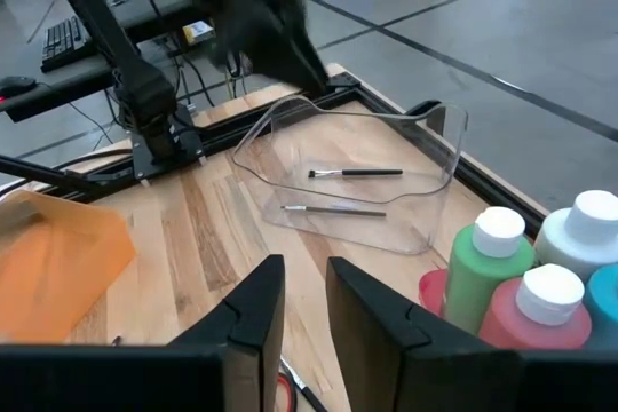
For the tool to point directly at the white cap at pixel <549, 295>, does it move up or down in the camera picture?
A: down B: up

A

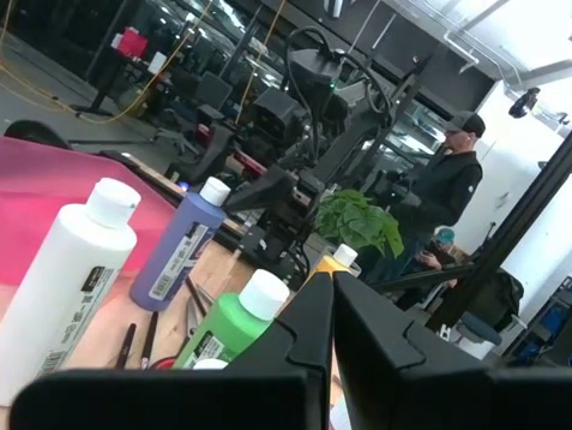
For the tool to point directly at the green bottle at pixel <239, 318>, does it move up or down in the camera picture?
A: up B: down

B

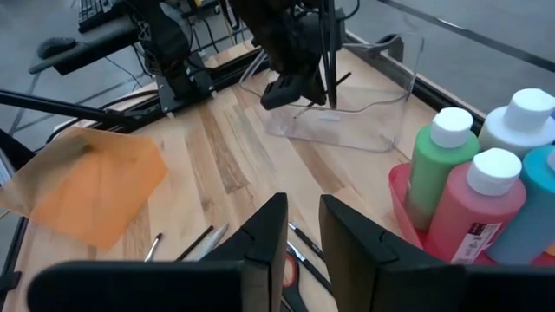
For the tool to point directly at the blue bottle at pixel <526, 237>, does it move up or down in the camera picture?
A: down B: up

A

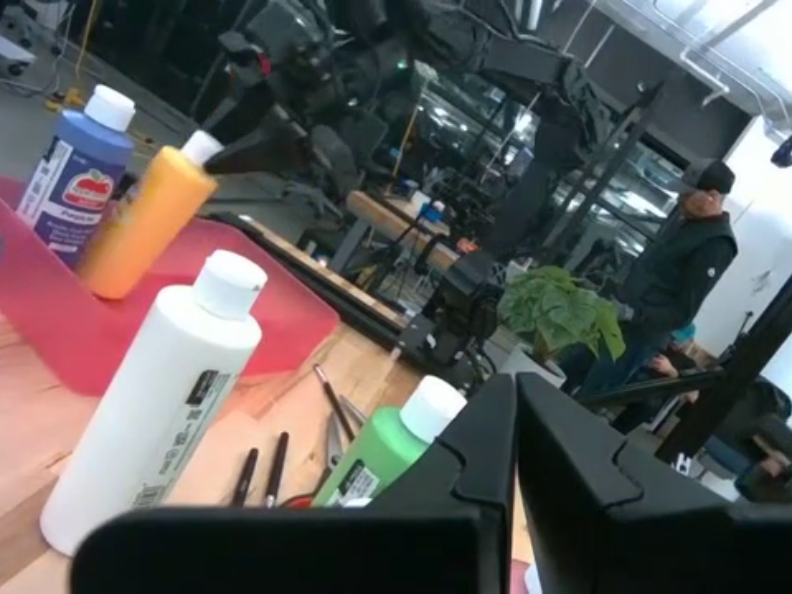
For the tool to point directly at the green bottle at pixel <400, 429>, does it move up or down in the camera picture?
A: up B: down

B

